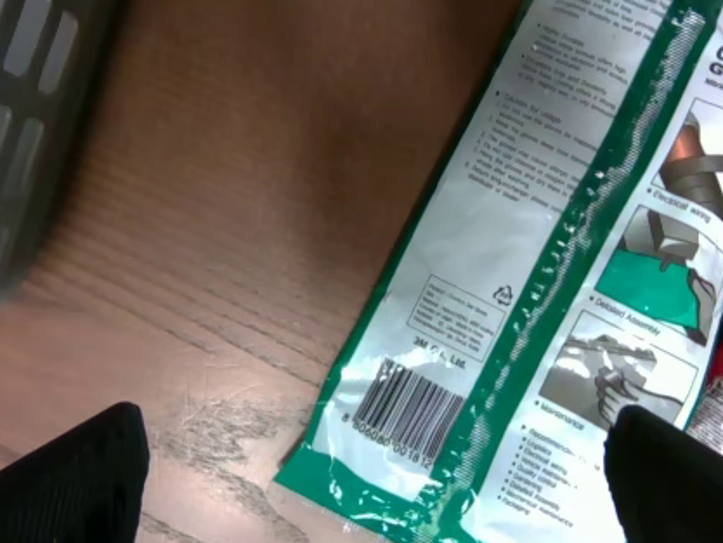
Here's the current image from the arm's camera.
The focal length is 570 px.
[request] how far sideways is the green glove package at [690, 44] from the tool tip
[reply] It's 128 mm right.
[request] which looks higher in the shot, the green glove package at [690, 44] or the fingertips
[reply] In the shot, the green glove package at [690, 44] appears higher than the fingertips.
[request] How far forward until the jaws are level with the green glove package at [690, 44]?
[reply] 163 mm forward.
